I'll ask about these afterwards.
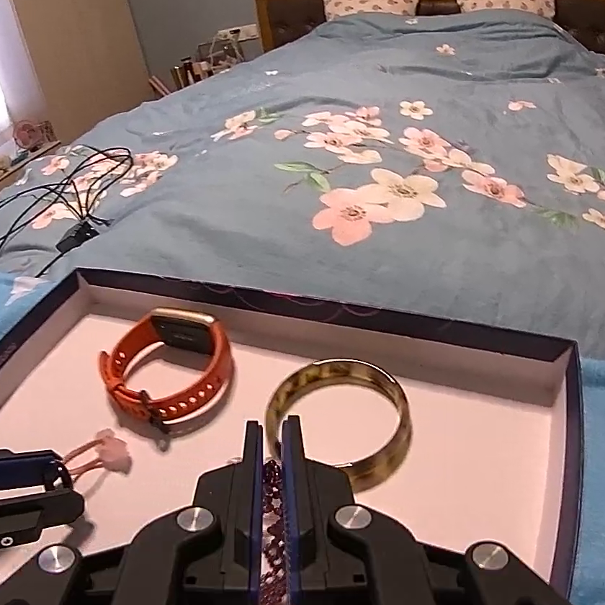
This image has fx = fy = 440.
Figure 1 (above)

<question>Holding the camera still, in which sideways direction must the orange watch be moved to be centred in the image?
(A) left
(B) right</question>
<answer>(B) right</answer>
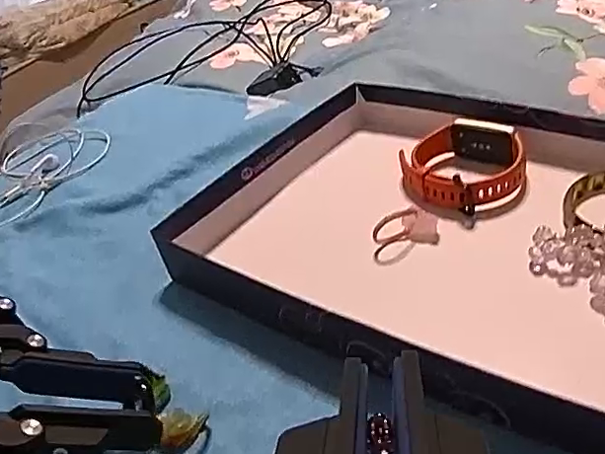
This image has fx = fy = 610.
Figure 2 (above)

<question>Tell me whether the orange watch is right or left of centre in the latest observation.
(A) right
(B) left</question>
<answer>(A) right</answer>
